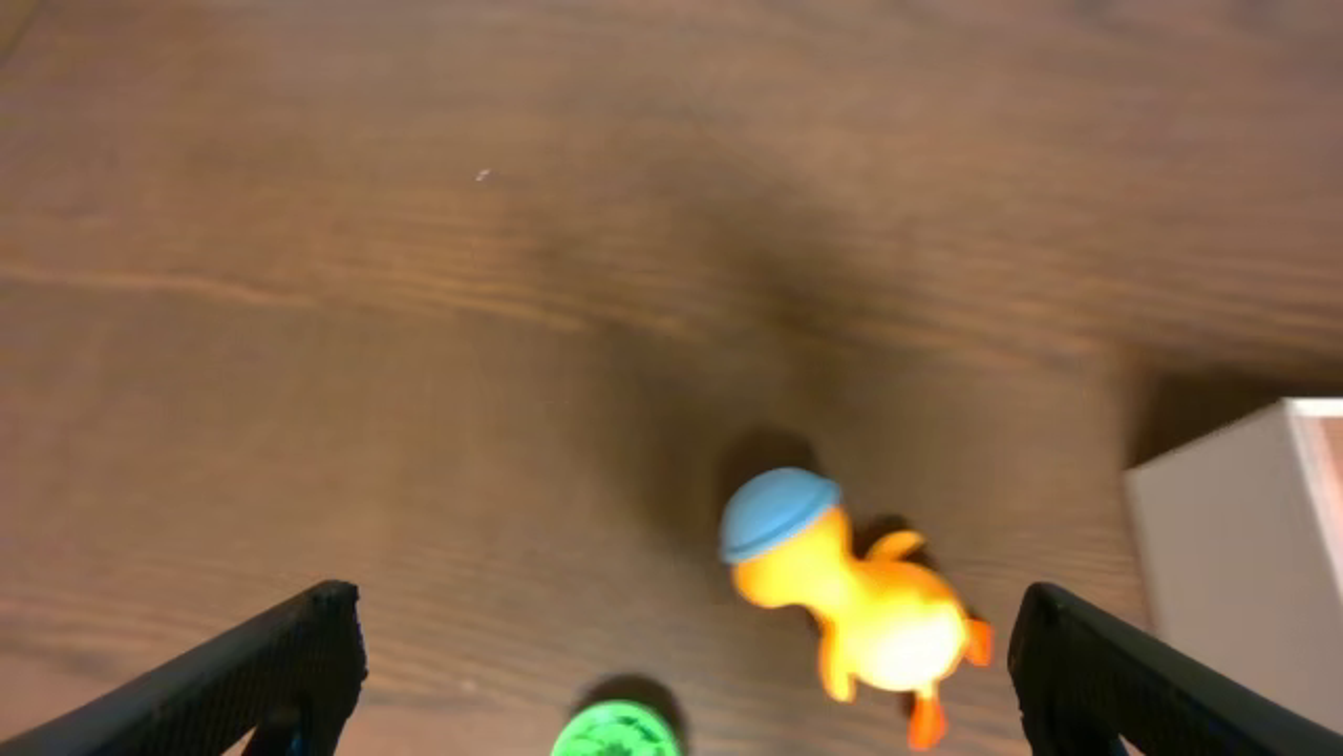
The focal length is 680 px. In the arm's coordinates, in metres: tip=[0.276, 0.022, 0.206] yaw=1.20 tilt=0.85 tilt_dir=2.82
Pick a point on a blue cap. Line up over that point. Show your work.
Blue cap: at (785, 496)
Where the gripper would land: (703, 650)
Offset right in the picture ≈ 0.033 m
Offset up in the picture ≈ 0.056 m
Picture right, in the arm's axes = (cos(yaw), sin(yaw)) = (cos(1.20), sin(1.20)) = (0.362, 0.932)
Picture up, in the arm's axes = (-sin(yaw), cos(yaw)) = (-0.932, 0.362)
Move = offset right × picture right + offset up × picture up = 0.033 × (0.362, 0.932) + 0.056 × (-0.932, 0.362) = (-0.040, 0.051) m
Goal = tip + move = (0.276, 0.022) + (-0.040, 0.051) = (0.236, 0.073) m
Length of the move = √((-0.040)² + 0.051²) = 0.065 m
Lined up already (within 0.02 m)? 0.065 ≥ 0.02, so no
